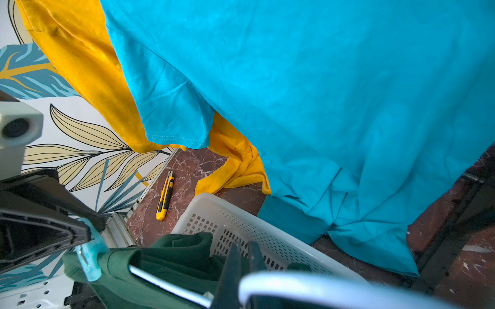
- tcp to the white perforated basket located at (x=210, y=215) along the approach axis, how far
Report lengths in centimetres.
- ~23.8 centimetres.
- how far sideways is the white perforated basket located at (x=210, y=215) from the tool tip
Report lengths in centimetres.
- 7.9 centimetres left.
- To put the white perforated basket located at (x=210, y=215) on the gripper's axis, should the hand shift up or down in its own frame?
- Down.
